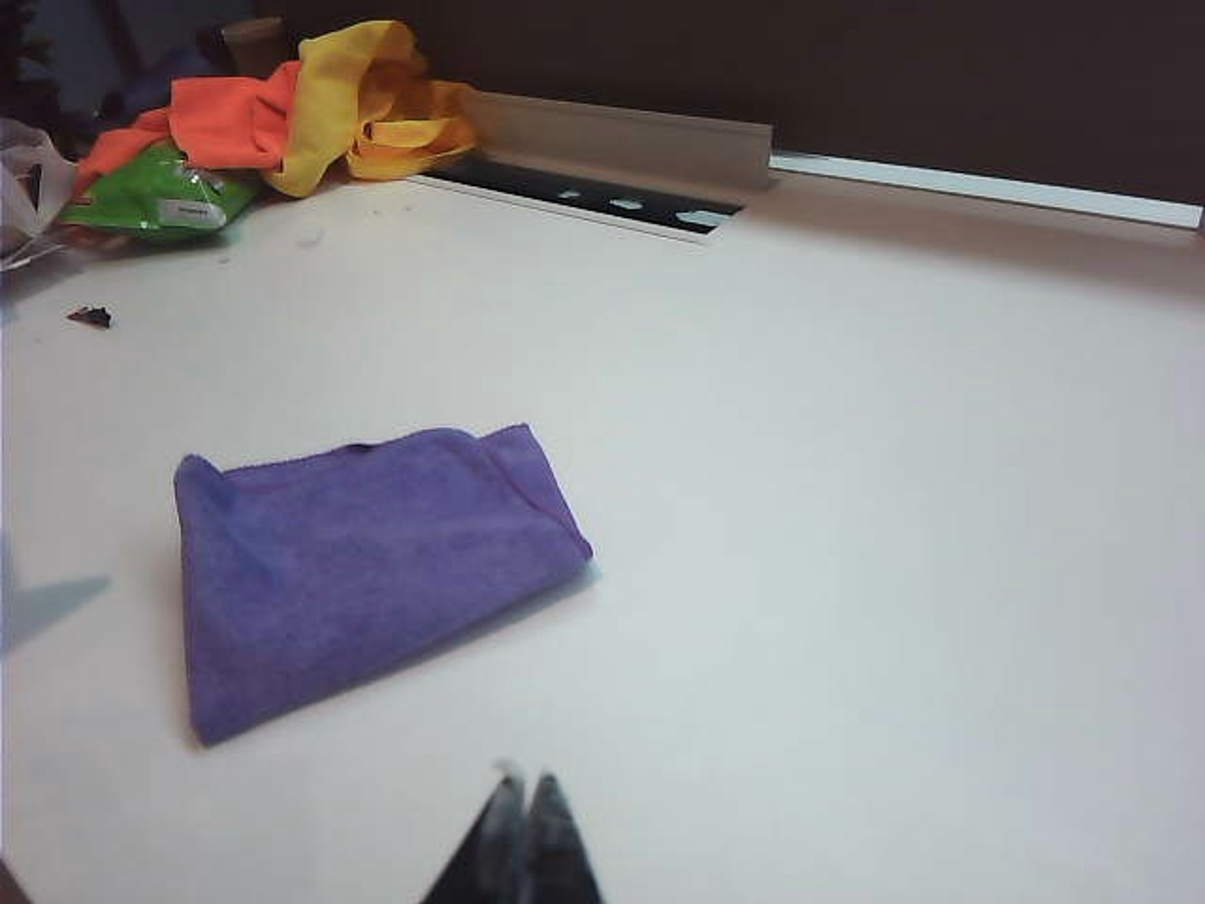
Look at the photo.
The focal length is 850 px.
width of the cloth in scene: 18.7 centimetres
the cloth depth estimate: 38.6 centimetres
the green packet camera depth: 75.8 centimetres
